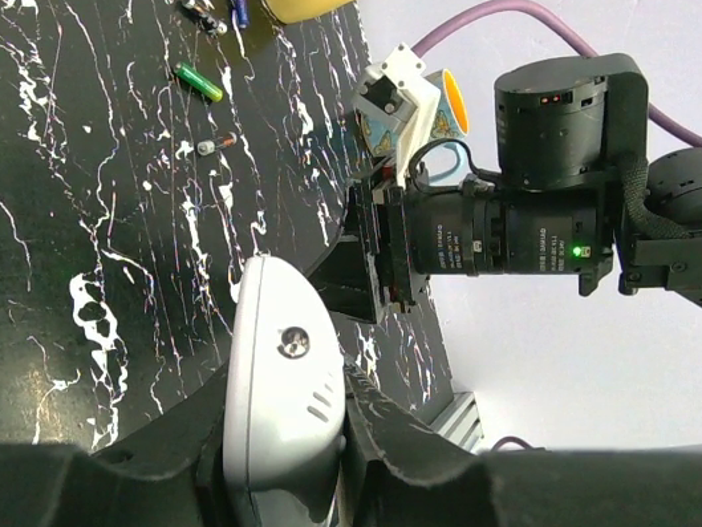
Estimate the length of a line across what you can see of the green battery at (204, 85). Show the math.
Actual size ≈ 4.4 cm
Opposite edges: (175, 65), (222, 98)
Size in pixels = √((222 − 175)² + (98 − 65)²) = 57 px
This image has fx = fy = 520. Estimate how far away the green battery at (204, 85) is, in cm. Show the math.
Distance = focal length × actual size ÷ size in pixels = 520 × 4.4 ÷ 57 = 40.1 cm
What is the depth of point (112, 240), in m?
0.30
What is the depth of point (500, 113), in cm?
27.1
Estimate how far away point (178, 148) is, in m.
0.37
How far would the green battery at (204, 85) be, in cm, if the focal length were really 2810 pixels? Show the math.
Distance = focal length × actual size ÷ size in pixels = 2810 × 4.4 ÷ 57 = 216.9 cm
